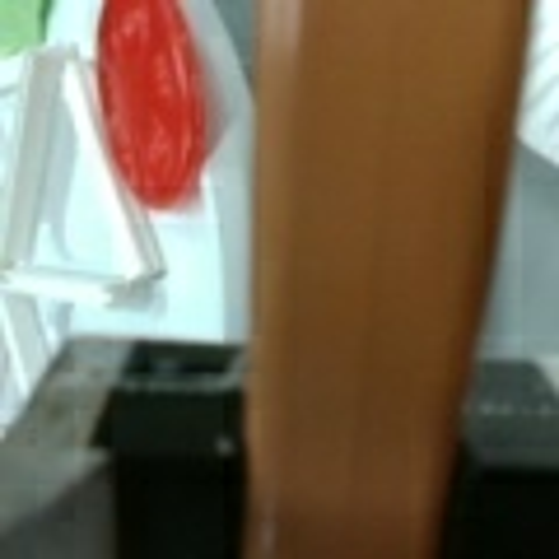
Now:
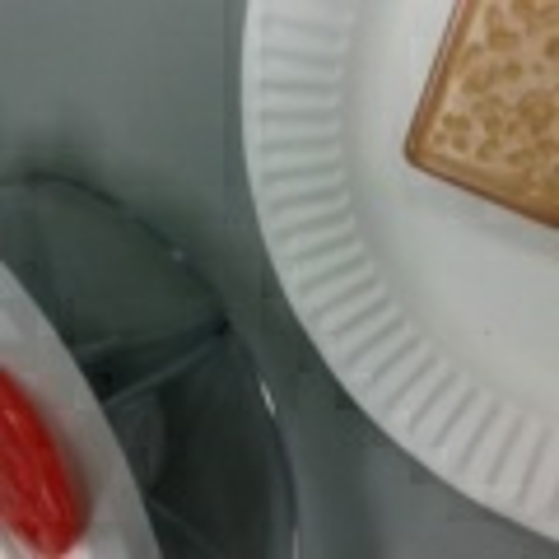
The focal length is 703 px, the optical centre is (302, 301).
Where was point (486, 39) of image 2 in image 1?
out of view
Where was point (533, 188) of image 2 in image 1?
out of view
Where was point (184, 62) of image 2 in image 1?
out of view
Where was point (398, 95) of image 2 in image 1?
out of view
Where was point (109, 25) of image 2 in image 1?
out of view
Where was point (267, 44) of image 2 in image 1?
out of view
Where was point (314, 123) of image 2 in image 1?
out of view
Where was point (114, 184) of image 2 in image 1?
out of view
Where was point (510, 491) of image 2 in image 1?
out of view
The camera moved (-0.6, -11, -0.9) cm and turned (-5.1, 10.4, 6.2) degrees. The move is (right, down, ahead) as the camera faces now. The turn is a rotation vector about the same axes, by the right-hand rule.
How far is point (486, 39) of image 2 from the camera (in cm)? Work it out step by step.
Same point in image 1: out of view, so can't triangulate
Estimated depth ≈ 17.4 cm
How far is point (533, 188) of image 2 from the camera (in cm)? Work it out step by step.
Same point in image 1: out of view, so can't triangulate
Estimated depth ≈ 17.6 cm
